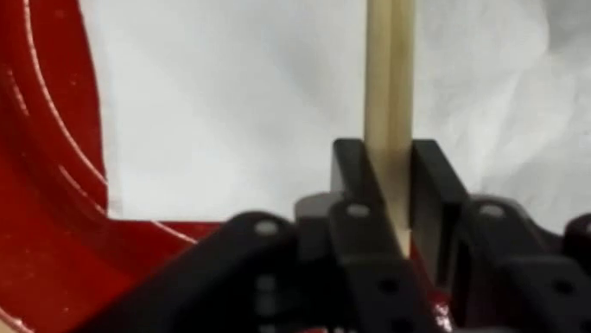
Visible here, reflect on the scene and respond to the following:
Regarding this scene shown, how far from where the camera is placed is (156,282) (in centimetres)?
10.4

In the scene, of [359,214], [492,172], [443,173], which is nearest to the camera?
[359,214]

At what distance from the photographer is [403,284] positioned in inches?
3.87

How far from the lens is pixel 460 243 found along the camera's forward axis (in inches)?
5.11

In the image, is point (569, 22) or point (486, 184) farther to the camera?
point (486, 184)

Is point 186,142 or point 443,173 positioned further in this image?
point 186,142

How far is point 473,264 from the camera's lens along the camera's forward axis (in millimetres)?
122

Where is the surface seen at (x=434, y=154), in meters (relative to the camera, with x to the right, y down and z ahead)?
(0.034, -0.003, 0.157)

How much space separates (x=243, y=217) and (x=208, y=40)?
3.21 inches

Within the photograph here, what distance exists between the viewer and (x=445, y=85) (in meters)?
0.19

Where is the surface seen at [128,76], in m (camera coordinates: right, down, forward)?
(-0.052, -0.028, 0.192)

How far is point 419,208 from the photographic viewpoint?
15.8 cm

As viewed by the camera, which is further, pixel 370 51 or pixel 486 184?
pixel 486 184

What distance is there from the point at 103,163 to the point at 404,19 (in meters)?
0.11

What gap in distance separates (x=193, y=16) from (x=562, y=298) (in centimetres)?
12.8

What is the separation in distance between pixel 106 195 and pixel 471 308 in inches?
5.03

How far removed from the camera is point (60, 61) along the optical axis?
0.633ft

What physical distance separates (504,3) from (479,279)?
88 millimetres

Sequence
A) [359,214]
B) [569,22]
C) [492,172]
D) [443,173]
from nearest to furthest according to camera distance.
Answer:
[359,214] < [443,173] < [569,22] < [492,172]

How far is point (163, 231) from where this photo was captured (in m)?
0.21

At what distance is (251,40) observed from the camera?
18.6 centimetres

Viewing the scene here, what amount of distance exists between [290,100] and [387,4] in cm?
4.7

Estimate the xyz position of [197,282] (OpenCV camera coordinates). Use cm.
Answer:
(-1.6, 1.9, 10.3)
